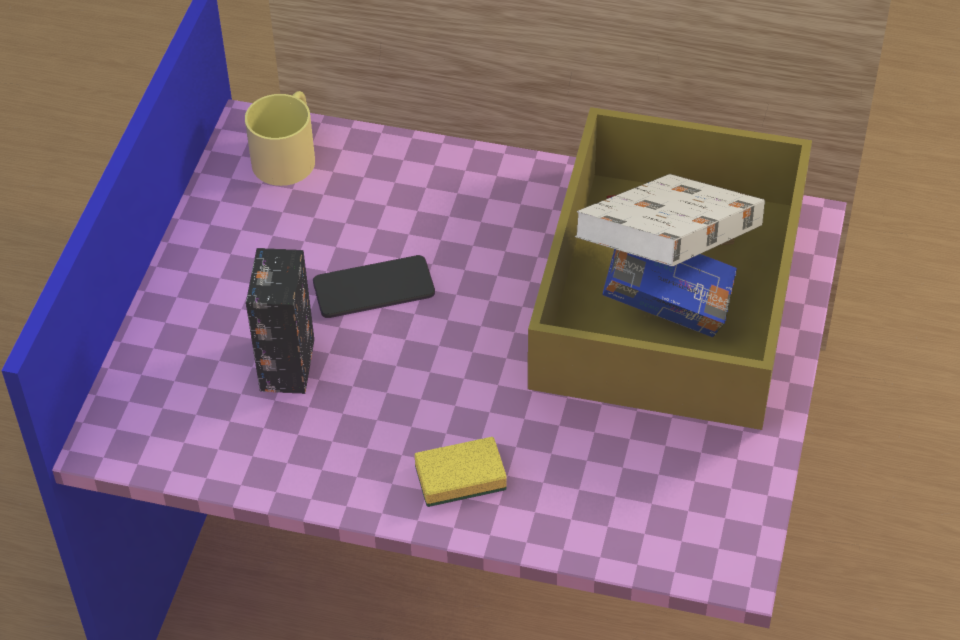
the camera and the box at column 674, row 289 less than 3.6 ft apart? no
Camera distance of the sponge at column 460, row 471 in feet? In this image, the depth of the sponge at column 460, row 471 is roughly 7.9 ft.
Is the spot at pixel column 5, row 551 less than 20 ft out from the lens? yes
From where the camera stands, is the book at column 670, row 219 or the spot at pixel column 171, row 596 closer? Depth-wise, of the book at column 670, row 219 and the spot at pixel column 171, row 596, the nearer is the book at column 670, row 219.
